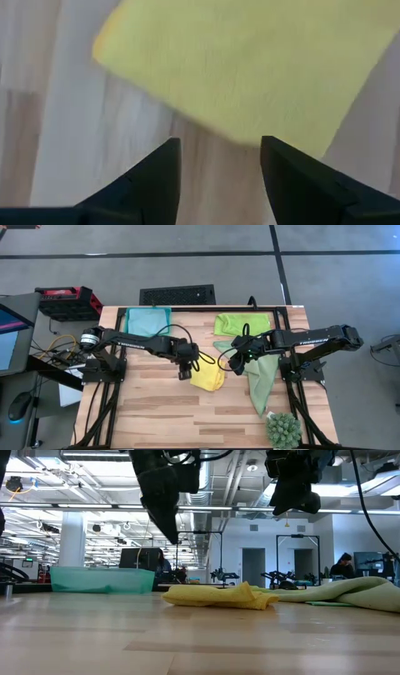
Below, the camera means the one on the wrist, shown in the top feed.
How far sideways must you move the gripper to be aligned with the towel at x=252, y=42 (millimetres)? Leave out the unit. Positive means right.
+30
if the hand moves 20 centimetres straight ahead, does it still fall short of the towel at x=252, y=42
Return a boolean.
False
